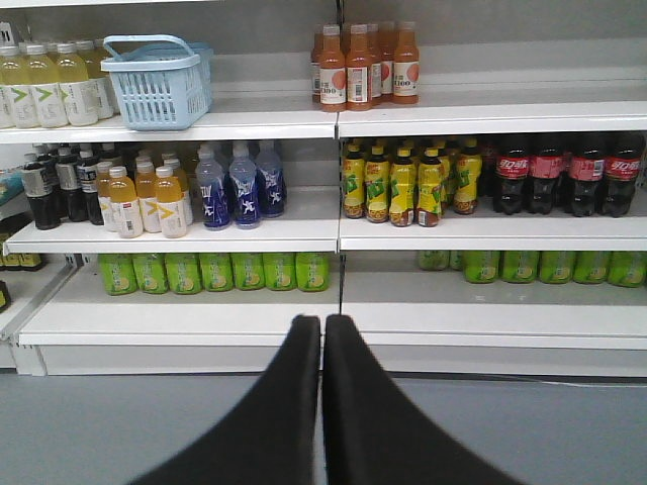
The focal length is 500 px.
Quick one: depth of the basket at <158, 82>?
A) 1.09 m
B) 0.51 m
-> A
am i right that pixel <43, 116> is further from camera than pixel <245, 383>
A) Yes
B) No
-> B
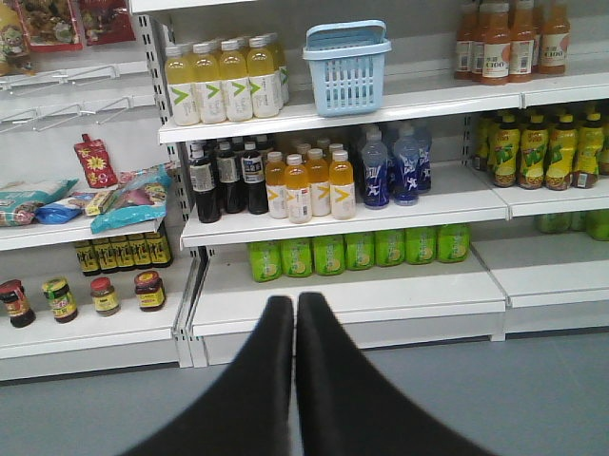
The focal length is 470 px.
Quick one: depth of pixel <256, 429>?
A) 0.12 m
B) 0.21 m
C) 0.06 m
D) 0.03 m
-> C
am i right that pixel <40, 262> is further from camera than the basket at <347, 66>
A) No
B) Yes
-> B
